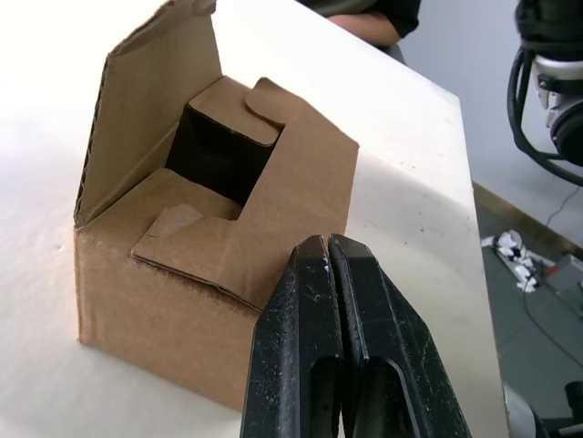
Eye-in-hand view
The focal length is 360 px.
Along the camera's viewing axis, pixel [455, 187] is 0.344 m out.
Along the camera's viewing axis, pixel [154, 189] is 0.102 m out.
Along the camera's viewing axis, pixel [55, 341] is 0.122 m out.
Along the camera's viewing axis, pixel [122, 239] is 0.088 m out.
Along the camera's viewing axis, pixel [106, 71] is 0.071 m out.
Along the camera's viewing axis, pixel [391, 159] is 0.328 m out.
